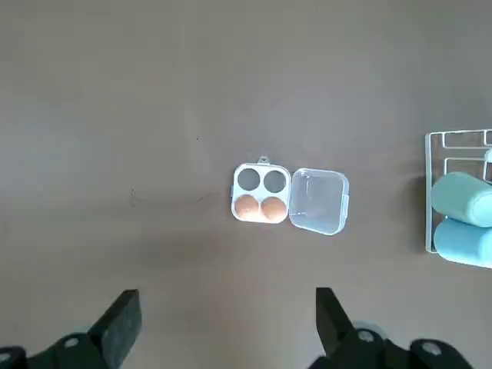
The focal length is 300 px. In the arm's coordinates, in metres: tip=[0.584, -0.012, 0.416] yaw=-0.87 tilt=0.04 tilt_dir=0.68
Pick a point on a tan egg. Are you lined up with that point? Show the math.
Tan egg: pixel (274, 207)
Spot straight below the gripper: (242, 201)
Offset right in the picture ≈ 0.054 m
Offset up in the picture ≈ -0.012 m
Picture right, in the arm's axes = (cos(yaw), sin(yaw)) = (cos(-0.87), sin(-0.87)) = (0.645, -0.764)
Picture up, in the arm's axes = (-sin(yaw), cos(yaw)) = (0.764, 0.645)
Move = offset right × picture right + offset up × picture up = 0.054 × (0.645, -0.764) + (-0.012) × (0.764, 0.645) = (0.026, -0.049) m
Goal = tip + move = (0.584, -0.012) + (0.026, -0.049) = (0.610, -0.061) m
Length of the move = √(0.026² + (-0.049)²) = 0.055 m
Lined up (within 0.02 m)? 0.055 ≥ 0.02, so no
